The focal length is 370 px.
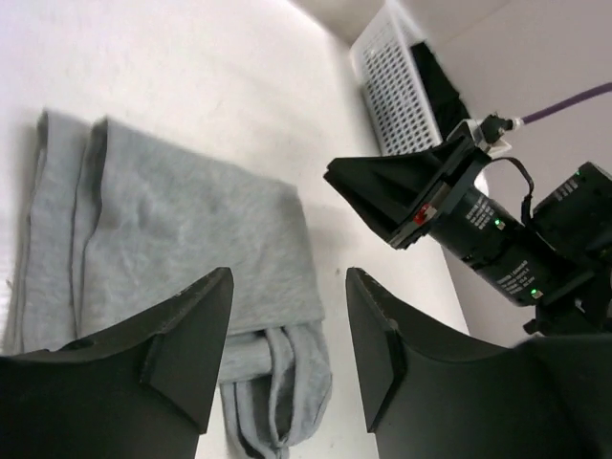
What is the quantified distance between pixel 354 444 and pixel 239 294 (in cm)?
19.7

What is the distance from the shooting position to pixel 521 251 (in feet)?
0.966

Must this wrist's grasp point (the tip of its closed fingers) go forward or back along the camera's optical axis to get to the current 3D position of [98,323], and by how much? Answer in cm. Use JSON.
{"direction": "forward", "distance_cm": 5.6}

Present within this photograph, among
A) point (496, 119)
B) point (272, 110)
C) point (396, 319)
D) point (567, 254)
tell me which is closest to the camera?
point (396, 319)

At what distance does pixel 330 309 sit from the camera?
39.0 centimetres

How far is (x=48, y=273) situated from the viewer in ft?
0.665

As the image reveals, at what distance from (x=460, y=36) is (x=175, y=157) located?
2.499ft

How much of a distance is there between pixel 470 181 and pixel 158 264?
0.245m

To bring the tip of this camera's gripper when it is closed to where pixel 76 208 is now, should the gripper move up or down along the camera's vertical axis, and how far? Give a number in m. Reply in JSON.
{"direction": "up", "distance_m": 0.032}

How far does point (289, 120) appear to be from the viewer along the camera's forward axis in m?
0.450

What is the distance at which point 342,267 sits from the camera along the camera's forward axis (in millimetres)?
434

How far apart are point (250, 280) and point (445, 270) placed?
511 millimetres

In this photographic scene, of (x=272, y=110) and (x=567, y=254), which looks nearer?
(x=567, y=254)

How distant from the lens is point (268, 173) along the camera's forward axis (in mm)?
385

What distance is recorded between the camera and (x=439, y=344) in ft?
0.233

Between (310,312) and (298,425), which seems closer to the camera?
(298,425)

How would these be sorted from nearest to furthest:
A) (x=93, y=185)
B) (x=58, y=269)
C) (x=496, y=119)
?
1. (x=58, y=269)
2. (x=93, y=185)
3. (x=496, y=119)

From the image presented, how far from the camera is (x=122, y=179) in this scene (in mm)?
223

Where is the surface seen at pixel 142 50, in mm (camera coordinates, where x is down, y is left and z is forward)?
(-155, 131, 311)

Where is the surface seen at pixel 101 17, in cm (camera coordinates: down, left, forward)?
(-17.1, 15.5, 29.0)

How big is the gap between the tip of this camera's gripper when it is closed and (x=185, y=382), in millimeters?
64

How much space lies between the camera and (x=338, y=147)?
525 millimetres

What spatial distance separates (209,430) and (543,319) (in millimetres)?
266

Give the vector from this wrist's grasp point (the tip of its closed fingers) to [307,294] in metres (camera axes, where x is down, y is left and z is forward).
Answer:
(0.035, -0.012, 0.174)

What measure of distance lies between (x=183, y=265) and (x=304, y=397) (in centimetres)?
13.7

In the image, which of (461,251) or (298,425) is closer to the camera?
(298,425)

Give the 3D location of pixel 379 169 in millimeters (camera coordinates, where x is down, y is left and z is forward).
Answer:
(-55, -68, 316)
